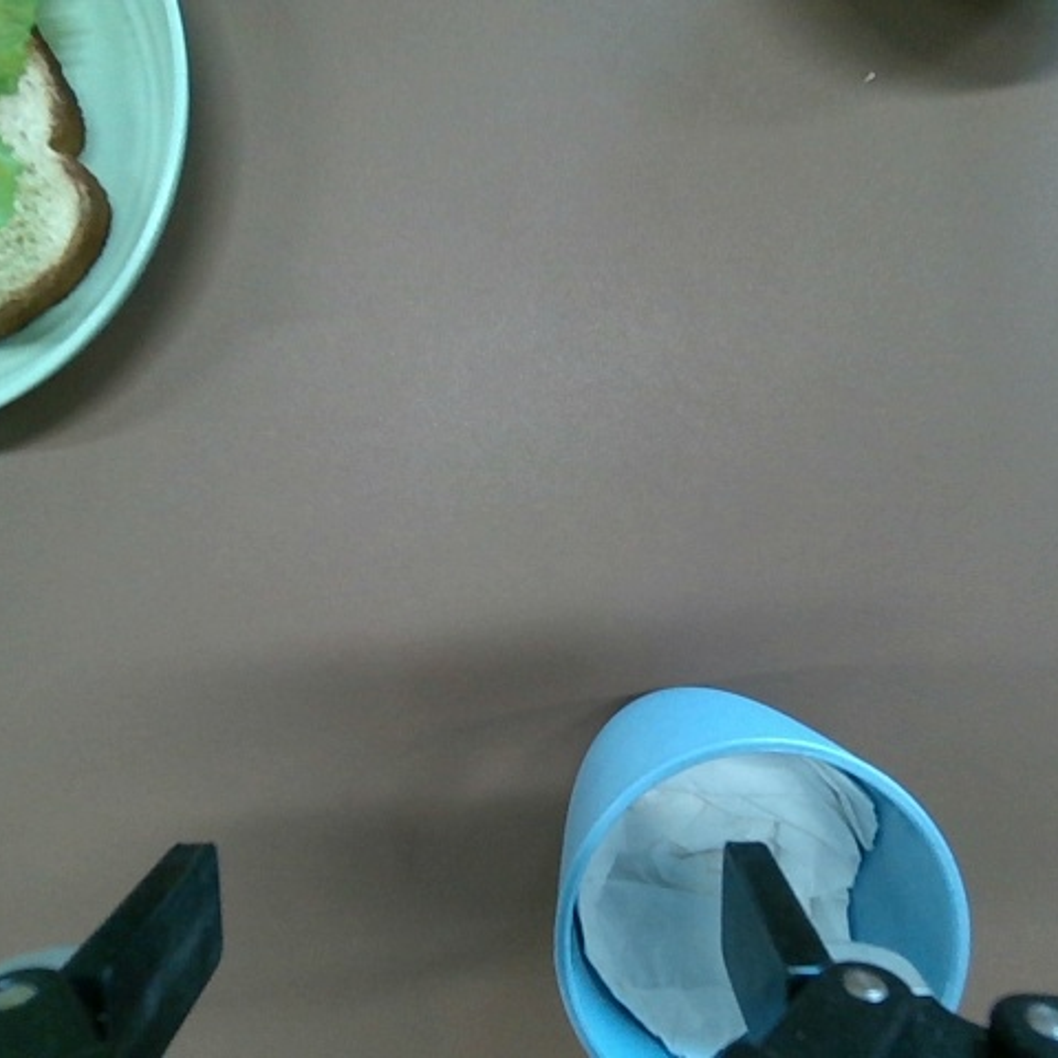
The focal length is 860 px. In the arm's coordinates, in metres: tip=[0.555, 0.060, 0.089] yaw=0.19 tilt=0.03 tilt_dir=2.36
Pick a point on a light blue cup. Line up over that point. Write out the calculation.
Light blue cup: at (909, 909)
Where the gripper would land: (500, 723)
Offset right in the picture: about 0.090 m
Offset up in the picture: about -0.018 m
Picture right, in the arm's axes = (cos(yaw), sin(yaw)) = (cos(0.19), sin(0.19)) = (0.982, 0.189)
Picture up, in the arm's axes = (-sin(yaw), cos(yaw)) = (-0.189, 0.982)
Move = offset right * picture right + offset up * picture up = 0.090 * (0.982, 0.189) + (-0.018) * (-0.189, 0.982) = (0.092, -0.001) m
New position = tip + move = (0.555, 0.060) + (0.092, -0.001) = (0.647, 0.059) m
Length of the move = sqrt(0.092^2 + (-0.001)^2) = 0.092 m
Lined up to begin with (within 0.02 m)? 0.092 >= 0.02, so no
